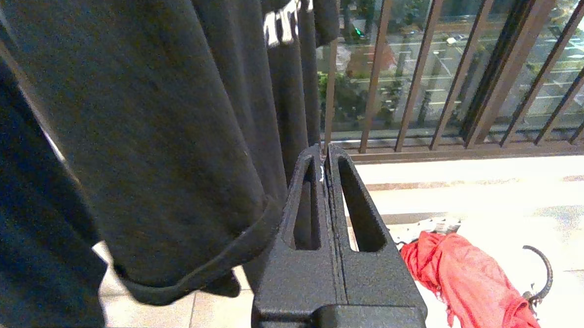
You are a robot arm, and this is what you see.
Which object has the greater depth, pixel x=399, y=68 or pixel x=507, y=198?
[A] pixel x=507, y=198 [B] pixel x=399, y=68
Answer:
[A]
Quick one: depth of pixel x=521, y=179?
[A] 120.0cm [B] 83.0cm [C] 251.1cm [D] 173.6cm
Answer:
[A]
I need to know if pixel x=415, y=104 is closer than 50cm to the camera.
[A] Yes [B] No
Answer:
[B]
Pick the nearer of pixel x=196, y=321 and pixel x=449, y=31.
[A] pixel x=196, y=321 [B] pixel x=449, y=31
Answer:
[B]
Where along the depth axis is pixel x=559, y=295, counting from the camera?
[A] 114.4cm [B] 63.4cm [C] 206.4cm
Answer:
[A]
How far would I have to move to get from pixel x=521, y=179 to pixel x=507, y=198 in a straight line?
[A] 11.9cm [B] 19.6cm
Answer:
[A]
